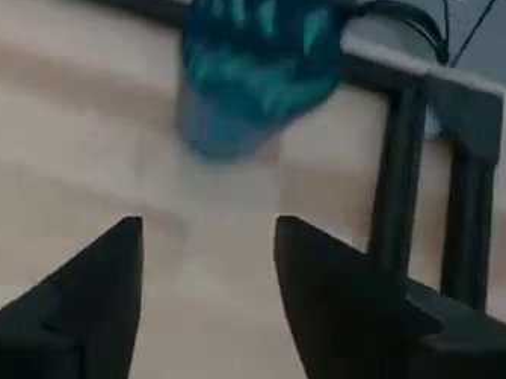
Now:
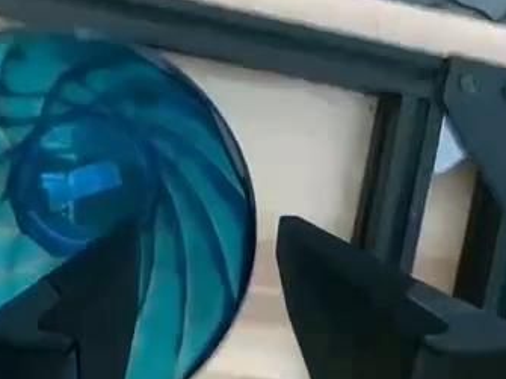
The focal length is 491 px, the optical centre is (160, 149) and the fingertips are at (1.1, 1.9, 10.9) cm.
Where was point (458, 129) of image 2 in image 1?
[436, 110]
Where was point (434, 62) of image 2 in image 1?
[418, 76]
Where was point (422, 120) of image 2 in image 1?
[415, 105]
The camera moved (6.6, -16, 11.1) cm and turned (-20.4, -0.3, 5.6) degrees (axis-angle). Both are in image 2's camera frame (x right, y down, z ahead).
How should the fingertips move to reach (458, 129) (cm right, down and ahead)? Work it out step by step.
In image 1: (436, 110)
Lens distortion: small
With the camera's turn undone = (436, 110) rotated by (20.4, 0.3, -5.6) degrees = (455, -111)
Shift in y = -111 - 129 = -240 px
Pixels from centre = -111 - 149 = -260 px
Depth = (focal length * move down - pixels from centre * move ahead) / shift = (491 * (-16) - (-260) * 11.1) / (-240) = (-7856 - (-2886)) / (-240) = -4970 / (-240) = 20.7 cm
Right of the camera = (x - centre x) * depth / focal length = (458 - 160) * 20.7 / 491 = 12.6 cm
Down from the camera = (y - centre y) * depth / focal length = (129 - 149) * 20.7 / 491 = -0.8 cm
Offset = (right, down, depth) - fingertips = (12.6, -0.8, 20.7) - (1.1, 1.9, 10.9) = (11.5, -2.7, 9.8) cm
Between the fingers? no
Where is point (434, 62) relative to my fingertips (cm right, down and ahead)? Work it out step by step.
In image 1: (418, 76)
Lens distortion: small
With the camera's turn undone = (418, 76) rotated by (20.4, 0.3, -5.6) degrees = (439, -153)
Shift in y = -153 - 62 = -215 px
Pixels from centre = -153 - 149 = -302 px
Depth = (focal length * move down - pixels from centre * move ahead) / shift = (491 * (-16) - (-302) * 11.1) / (-215) = (-7856 - (-3352.2)) / (-215) = -4503.8 / (-215) = 20.9 cm
Right of the camera = (x - centre x) * depth / focal length = (434 - 160) * 20.9 / 491 = 11.7 cm
Down from the camera = (y - centre y) * depth / focal length = (62 - 149) * 20.9 / 491 = -3.7 cm
Offset = (right, down, depth) - fingertips = (11.7, -3.7, 20.9) - (1.1, 1.9, 10.9) = (10.6, -5.6, 10.0) cm
Between the fingers? no
